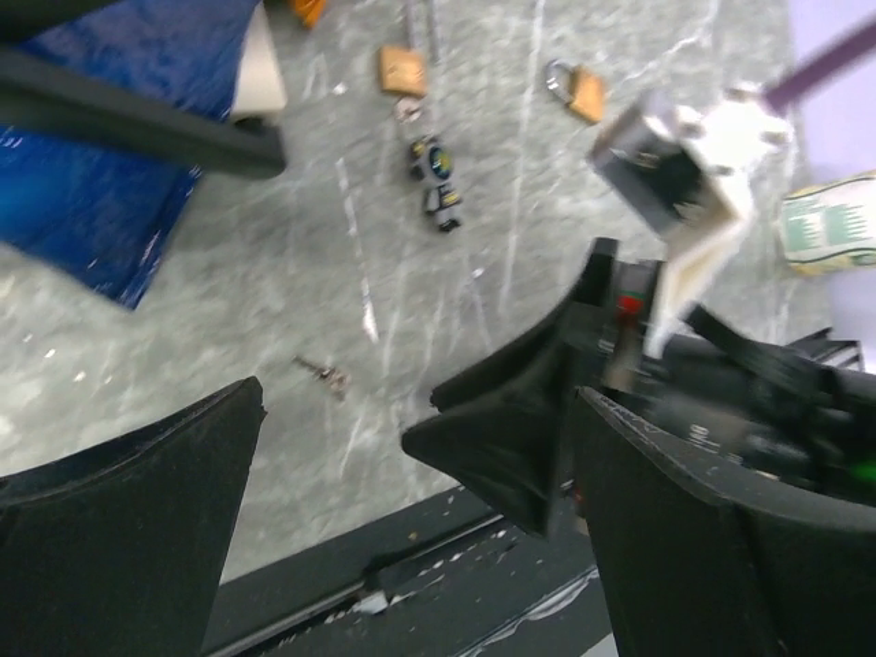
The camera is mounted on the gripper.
**Question:** If you want to line up with the blue bag at (107, 205), is it a left or a right move?
**Answer:** Left

**Question:** How far must I push the gripper forward so the fingertips line up with the blue bag at (107, 205)? (in centimetres)
**Answer:** 10.4 cm

**Question:** To get my fingers lined up with the key at (438, 179), which way and how far do I move sideways? (in centimetres)
**Answer:** Right: 0.5 cm

**Question:** How far away does the key at (438, 179) sit from the point where this was shot? (in centimetres)
**Answer:** 32.9 cm

